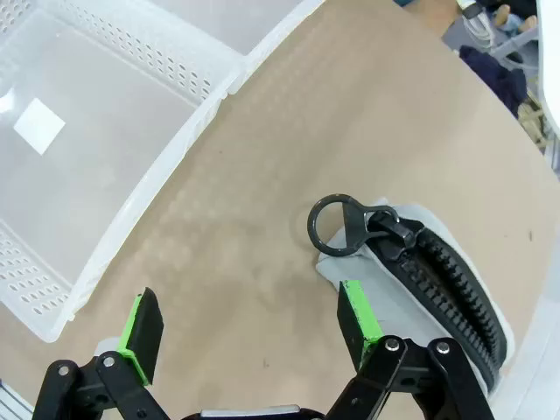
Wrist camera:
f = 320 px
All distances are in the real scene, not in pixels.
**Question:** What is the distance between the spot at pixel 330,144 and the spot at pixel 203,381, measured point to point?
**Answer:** 0.229 m

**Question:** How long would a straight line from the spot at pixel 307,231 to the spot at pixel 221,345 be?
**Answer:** 0.116 m

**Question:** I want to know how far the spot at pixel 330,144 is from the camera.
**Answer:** 0.268 m

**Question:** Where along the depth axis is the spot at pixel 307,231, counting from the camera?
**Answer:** 0.260 m

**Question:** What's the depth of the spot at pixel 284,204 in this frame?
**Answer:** 0.262 m

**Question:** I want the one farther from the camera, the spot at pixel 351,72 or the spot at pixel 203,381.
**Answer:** the spot at pixel 351,72

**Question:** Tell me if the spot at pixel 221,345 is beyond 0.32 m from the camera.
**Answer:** no

